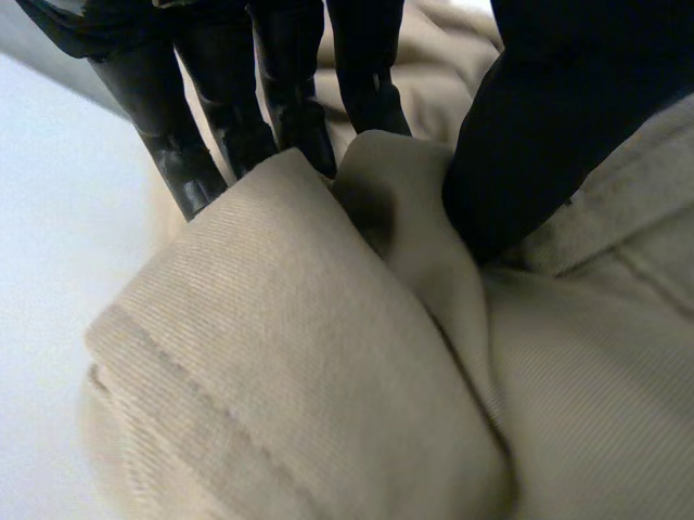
Operator: Tell me the distance from the viewpoint to the surface at (138, 210). (in mm)
Robot: 409 mm.
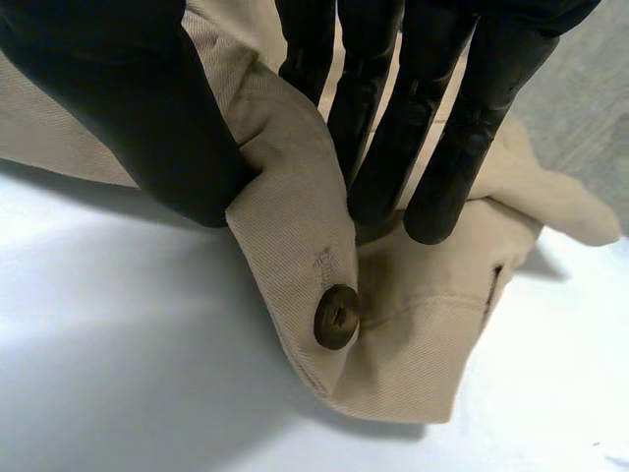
Operator: Tell me the distance from the viewpoint to the surface at (417, 446). (in mm)
Robot: 125 mm.
